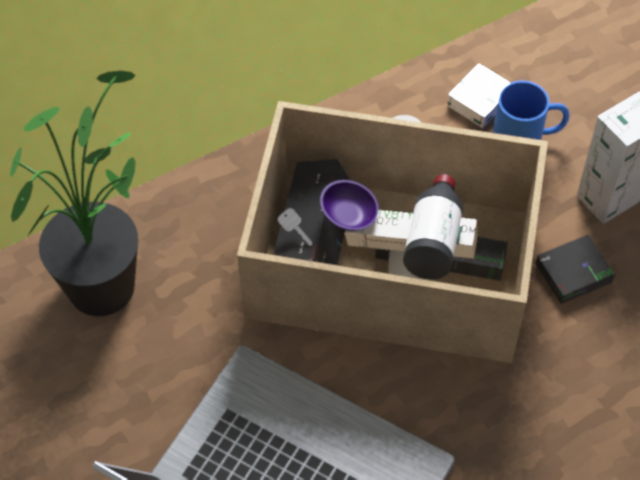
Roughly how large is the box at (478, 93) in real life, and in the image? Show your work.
Actual size ≈ 8.5 cm
Opposite edges: (464, 116), (492, 72)
Apparent size = √((492 - 464)² + (116 - 72)²) = 52 px
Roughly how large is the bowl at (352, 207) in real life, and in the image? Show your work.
Actual size ≈ 8.2 cm
Opposite edges: (322, 192), (375, 218)
Apparent size = √((375 - 322)² + (218 - 192)²) = 59 px
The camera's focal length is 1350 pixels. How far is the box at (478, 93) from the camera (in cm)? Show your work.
Distance from the camera = focal length · actual size / apparent size = 1350 · 8.5 / 52 = 220.7 cm
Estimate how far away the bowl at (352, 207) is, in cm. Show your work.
Distance from the camera = focal length · actual size / apparent size = 1350 · 8.2 / 59 = 187.6 cm
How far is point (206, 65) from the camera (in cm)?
334.0
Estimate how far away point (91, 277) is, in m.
1.81
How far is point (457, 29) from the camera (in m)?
3.39
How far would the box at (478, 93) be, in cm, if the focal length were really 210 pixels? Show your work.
Distance from the camera = focal length · actual size / apparent size = 210 · 8.5 / 52 = 34.3 cm
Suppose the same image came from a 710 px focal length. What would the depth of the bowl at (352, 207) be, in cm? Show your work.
Distance from the camera = focal length · actual size / apparent size = 710 · 8.2 / 59 = 98.7 cm
